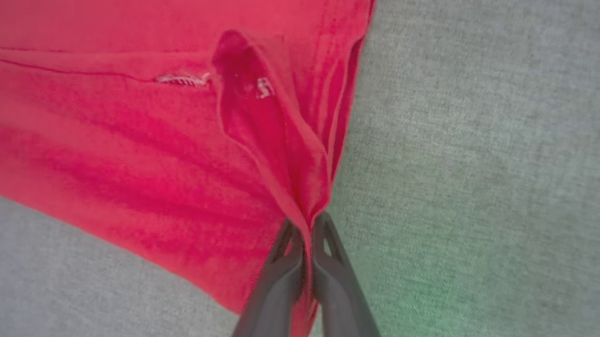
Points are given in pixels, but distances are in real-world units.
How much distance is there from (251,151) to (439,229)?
7.5cm

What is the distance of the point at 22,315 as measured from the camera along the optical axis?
0.460 feet

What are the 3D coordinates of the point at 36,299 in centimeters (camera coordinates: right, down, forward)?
(-13.1, 6.5, 13.7)

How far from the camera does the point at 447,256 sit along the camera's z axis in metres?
0.105

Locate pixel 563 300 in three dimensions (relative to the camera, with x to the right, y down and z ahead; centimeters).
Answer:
(9.6, 4.8, 9.8)

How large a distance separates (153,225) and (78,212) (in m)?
0.035

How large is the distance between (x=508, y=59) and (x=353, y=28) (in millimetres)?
60

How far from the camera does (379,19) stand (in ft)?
0.369

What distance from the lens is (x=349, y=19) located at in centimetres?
10.7

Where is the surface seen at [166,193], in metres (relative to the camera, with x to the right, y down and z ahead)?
(-0.054, 0.010, 0.115)

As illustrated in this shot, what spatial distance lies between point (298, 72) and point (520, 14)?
0.291ft

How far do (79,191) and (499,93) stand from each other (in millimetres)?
173

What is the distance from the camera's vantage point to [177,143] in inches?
4.49

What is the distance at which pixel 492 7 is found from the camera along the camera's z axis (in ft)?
0.351

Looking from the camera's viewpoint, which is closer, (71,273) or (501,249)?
(501,249)

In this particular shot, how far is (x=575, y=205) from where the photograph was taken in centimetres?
9.9

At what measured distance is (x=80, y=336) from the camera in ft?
0.436

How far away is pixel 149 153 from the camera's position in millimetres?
116

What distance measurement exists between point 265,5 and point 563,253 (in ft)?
0.479
